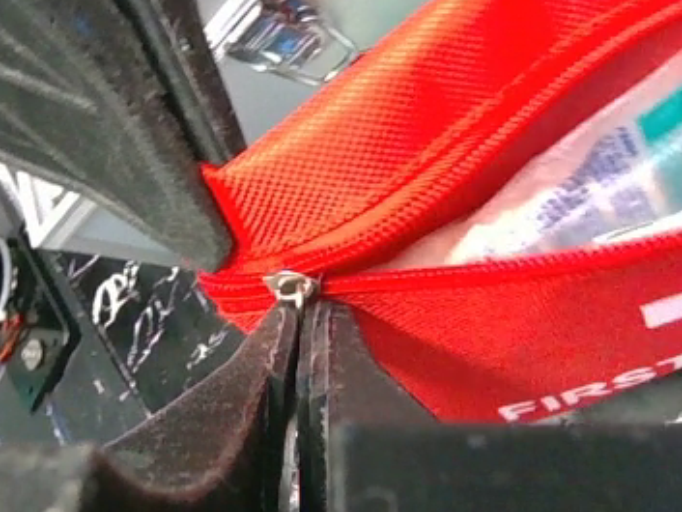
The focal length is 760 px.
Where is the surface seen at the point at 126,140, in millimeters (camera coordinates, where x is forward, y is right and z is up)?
(126, -36, 19)

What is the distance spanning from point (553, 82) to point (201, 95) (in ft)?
0.191

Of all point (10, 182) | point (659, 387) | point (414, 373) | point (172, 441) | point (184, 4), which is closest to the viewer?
point (172, 441)

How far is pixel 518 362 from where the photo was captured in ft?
0.506

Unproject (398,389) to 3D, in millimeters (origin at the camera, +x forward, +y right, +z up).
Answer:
(97, 7, -17)

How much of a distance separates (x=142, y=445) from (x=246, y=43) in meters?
0.171

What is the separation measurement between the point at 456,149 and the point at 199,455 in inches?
2.84

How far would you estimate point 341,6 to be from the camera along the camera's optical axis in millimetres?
235

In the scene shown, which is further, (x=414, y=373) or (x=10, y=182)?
(x=10, y=182)

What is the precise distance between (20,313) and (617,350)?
45.3 cm

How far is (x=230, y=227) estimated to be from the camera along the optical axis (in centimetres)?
13.5

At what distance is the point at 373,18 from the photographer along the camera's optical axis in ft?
0.803

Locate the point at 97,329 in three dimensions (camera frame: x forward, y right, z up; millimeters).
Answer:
(462, -147, -44)

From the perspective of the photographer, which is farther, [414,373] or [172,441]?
[414,373]

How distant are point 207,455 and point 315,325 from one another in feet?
0.189

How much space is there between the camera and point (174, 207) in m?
0.133

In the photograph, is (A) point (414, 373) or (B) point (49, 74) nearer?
(B) point (49, 74)

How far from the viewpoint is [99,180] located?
140mm

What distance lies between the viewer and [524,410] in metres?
0.170

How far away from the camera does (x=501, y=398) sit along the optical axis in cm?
16.4

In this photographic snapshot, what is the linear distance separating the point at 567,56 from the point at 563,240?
3.6 cm

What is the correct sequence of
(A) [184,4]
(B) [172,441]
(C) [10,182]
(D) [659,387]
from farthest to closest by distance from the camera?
(C) [10,182], (D) [659,387], (A) [184,4], (B) [172,441]

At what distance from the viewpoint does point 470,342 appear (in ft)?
0.482
